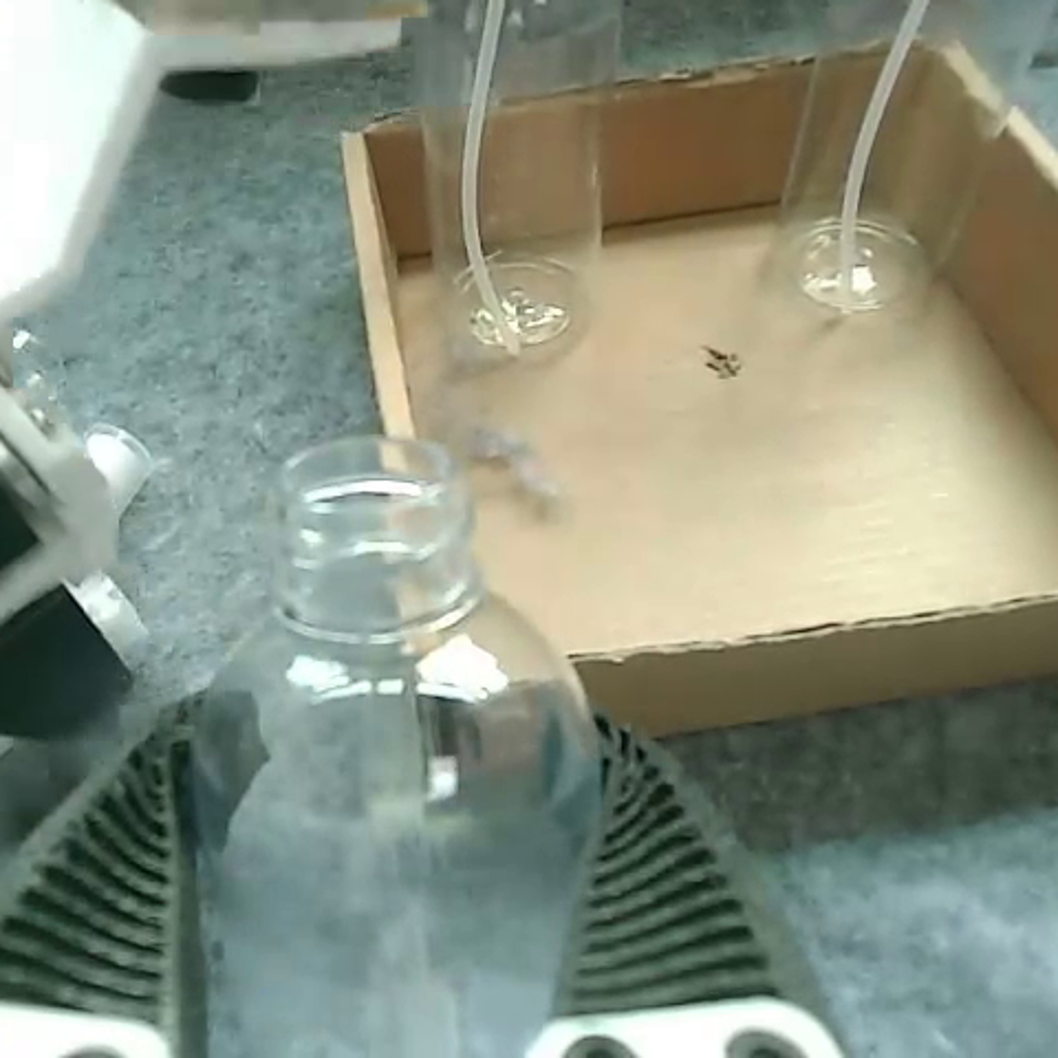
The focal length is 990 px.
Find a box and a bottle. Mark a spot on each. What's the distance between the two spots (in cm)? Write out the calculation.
Box: pixel (858, 519), depth ≈ 21.4 cm
Bottle: pixel (397, 759), depth ≈ 9.9 cm
Gap in the image plane ≈ 9.9 cm
Depth gap = 21.4 - 9.9 = 11.5 cm
Total distance = √(gap in the image plane² + depth gap²) = √(9.9² + 11.5²) = 15.2 cm
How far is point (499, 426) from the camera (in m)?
0.236
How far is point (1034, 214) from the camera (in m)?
0.220
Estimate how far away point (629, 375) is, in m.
0.243
